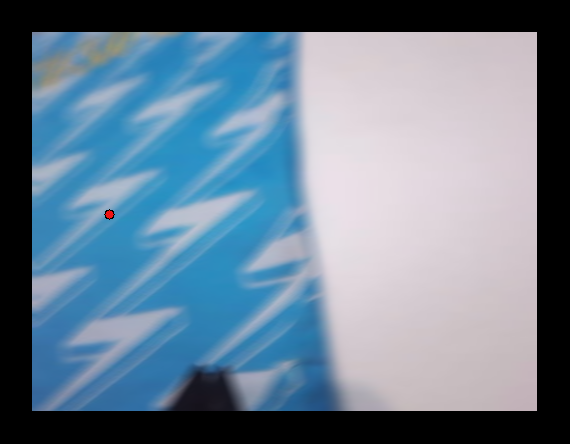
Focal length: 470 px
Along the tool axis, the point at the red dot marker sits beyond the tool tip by 0.243m.
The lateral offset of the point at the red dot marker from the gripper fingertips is 0.113m to the left.
